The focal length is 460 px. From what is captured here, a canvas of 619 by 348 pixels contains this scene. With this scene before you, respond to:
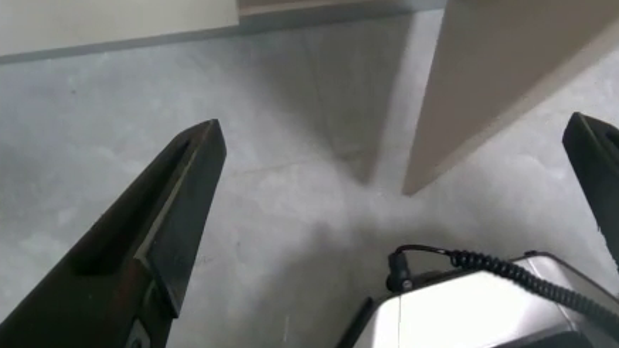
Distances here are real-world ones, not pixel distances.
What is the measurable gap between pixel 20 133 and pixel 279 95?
1.372 ft

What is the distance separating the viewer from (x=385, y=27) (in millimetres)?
891

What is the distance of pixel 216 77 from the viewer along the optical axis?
33.02 inches

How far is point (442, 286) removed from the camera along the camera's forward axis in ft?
1.79

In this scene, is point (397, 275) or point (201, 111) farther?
point (201, 111)

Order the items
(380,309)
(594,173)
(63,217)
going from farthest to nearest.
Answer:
(63,217) → (380,309) → (594,173)

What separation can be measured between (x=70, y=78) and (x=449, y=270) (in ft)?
2.25

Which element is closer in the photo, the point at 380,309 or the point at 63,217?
the point at 380,309

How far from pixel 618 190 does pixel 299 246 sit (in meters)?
0.70

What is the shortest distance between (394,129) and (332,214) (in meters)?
0.20

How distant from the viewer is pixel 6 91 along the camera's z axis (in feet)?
2.62

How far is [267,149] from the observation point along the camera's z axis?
0.82 metres

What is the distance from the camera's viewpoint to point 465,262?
0.56 m

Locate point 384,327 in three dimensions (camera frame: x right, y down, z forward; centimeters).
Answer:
(8.7, 17.7, 53.4)

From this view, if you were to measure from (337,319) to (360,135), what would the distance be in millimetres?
323

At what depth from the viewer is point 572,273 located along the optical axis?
568mm

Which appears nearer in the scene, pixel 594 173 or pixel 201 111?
pixel 594 173

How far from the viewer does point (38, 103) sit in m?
0.80

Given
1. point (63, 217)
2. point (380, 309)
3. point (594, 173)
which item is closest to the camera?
point (594, 173)

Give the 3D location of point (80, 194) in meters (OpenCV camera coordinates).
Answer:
(-0.362, 0.031, 0.781)

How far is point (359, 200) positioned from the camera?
82.0cm

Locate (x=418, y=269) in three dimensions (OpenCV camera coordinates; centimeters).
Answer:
(14.1, 12.3, 59.0)

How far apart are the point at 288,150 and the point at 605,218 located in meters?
0.73
